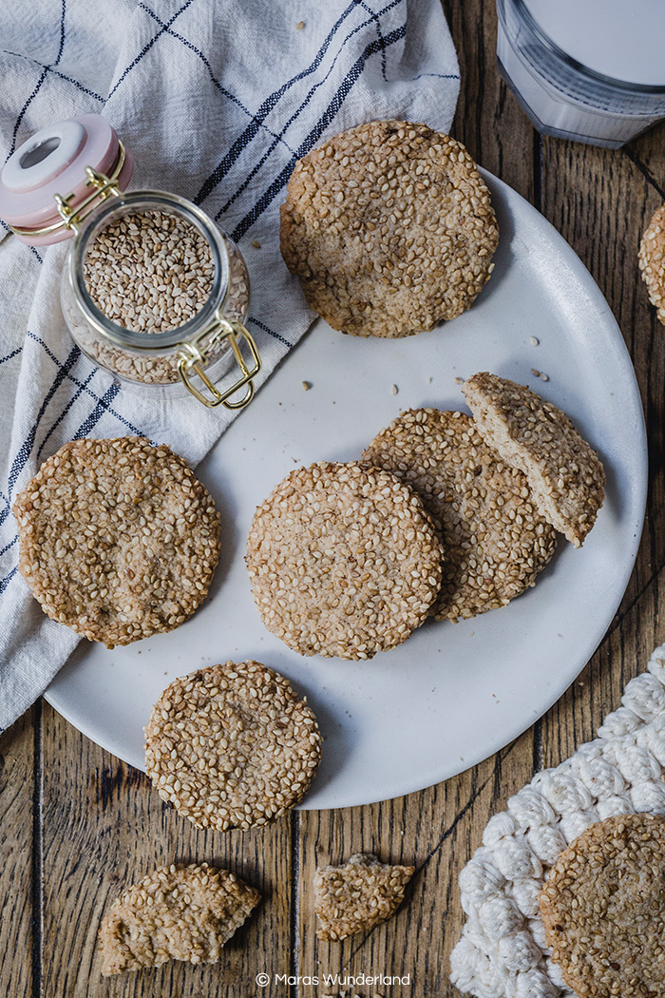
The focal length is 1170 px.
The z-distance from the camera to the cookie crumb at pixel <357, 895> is 418mm.
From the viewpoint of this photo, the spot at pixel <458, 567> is 404mm away.
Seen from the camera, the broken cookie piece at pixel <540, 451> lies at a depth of 388mm.
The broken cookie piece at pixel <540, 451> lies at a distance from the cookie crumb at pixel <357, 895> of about 171mm.
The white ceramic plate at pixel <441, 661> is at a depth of 415mm.
